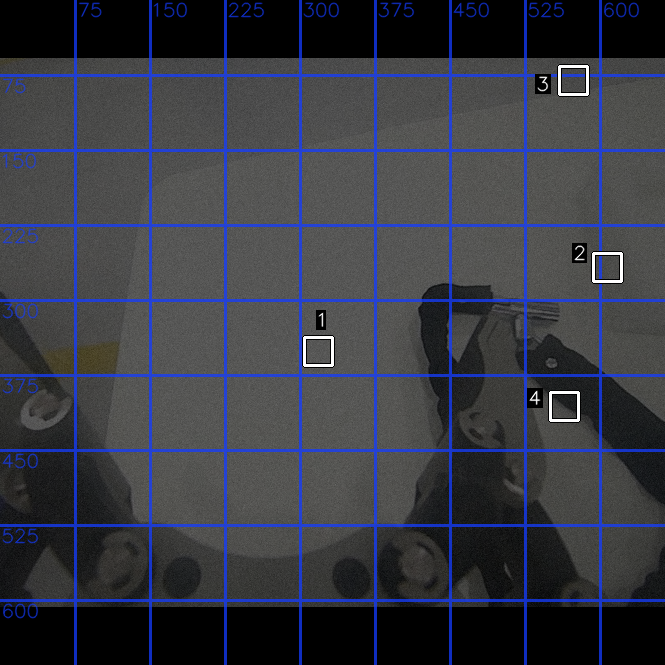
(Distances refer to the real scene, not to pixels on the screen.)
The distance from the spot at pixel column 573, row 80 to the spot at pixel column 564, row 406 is 178.0 centimeters.
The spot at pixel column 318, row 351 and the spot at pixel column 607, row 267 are 24.9 centimeters apart.
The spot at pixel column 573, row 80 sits 155.2 centimeters from the camera.
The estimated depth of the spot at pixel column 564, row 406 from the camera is 30.9 centimeters.
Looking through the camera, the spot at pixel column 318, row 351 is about 34.3 centimeters away.
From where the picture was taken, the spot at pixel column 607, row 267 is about 35.4 centimeters away.
